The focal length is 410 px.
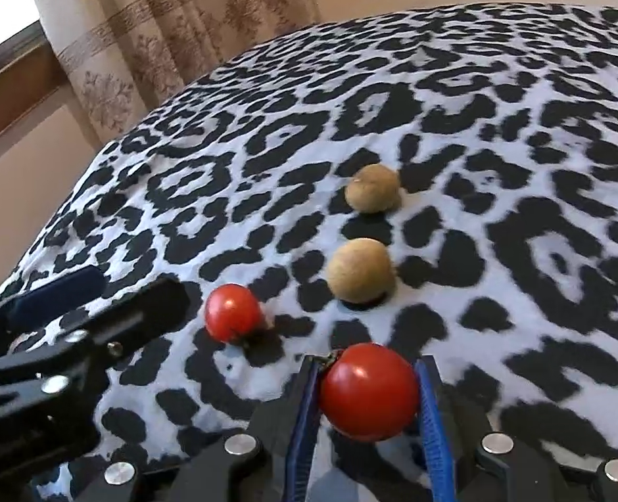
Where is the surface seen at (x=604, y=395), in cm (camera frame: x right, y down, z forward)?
(10.1, 5.0, 10.6)

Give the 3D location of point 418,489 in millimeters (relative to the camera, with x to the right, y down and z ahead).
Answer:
(34, 79, 113)

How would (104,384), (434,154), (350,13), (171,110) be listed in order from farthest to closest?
(350,13)
(171,110)
(434,154)
(104,384)

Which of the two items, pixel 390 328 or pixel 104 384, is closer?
pixel 104 384

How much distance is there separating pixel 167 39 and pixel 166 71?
9.2 cm

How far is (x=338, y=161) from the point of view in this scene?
0.861 feet

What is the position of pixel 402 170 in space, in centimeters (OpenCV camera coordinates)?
(5.5, -4.8, 23.3)

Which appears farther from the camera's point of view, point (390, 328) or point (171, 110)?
point (171, 110)

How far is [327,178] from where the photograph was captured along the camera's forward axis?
25.4cm

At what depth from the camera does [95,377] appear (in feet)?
0.329

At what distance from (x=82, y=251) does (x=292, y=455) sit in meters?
0.311

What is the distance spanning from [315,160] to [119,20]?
0.652 m

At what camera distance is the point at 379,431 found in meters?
0.105

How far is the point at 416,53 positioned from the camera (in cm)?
34.5

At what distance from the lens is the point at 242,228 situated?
24.8cm

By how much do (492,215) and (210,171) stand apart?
0.224m

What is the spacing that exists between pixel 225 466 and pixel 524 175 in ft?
0.650

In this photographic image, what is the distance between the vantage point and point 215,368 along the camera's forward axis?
0.180m

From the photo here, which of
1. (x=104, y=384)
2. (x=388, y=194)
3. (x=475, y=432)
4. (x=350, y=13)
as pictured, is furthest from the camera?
(x=350, y=13)

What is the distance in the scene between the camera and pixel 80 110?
29.43 inches

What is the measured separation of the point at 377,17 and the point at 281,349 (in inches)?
19.17

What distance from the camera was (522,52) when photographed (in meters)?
0.292

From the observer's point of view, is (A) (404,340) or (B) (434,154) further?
(B) (434,154)
